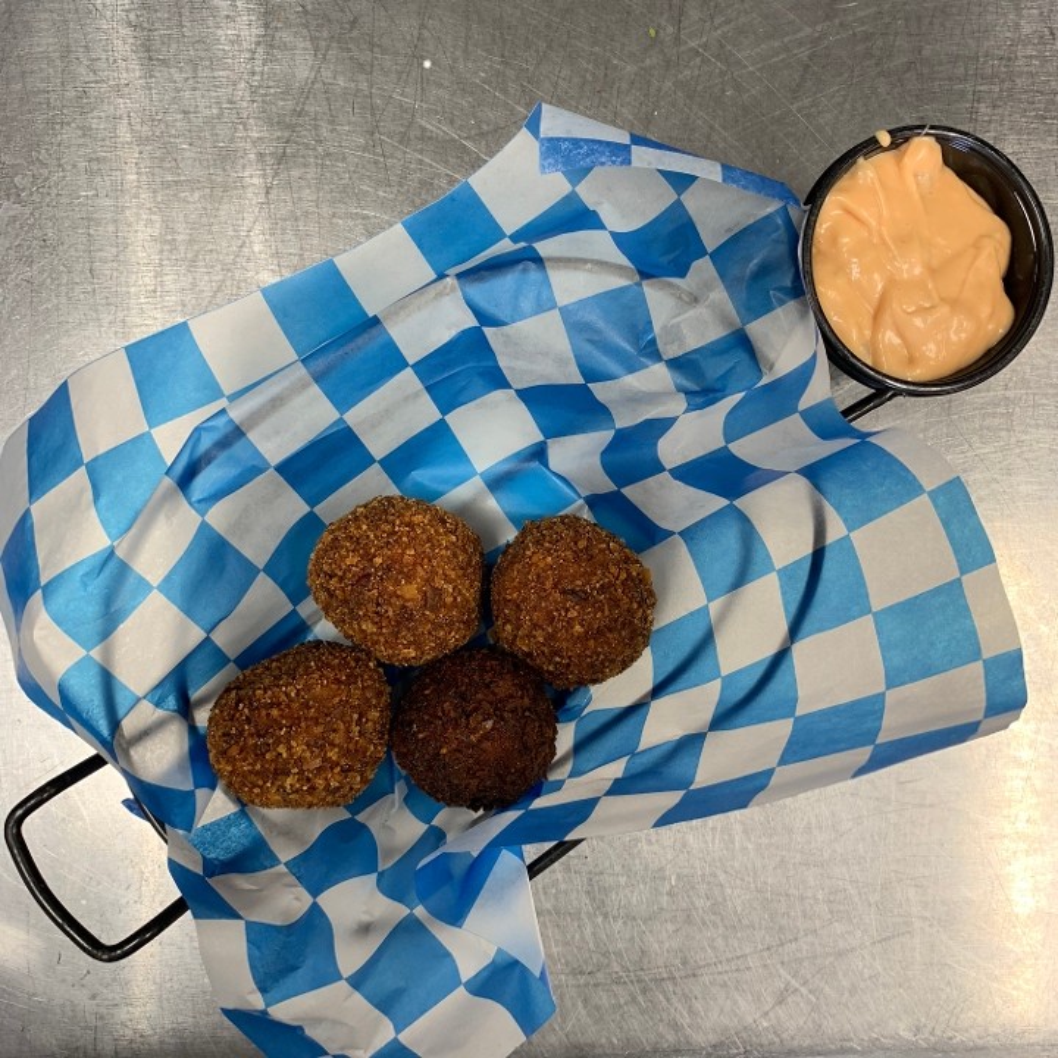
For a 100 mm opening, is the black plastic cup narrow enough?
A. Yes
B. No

A

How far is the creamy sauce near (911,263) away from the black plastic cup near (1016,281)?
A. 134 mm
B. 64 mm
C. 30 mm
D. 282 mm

C

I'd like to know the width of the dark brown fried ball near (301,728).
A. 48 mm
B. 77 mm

A

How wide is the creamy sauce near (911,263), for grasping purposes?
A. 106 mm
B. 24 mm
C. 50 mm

C

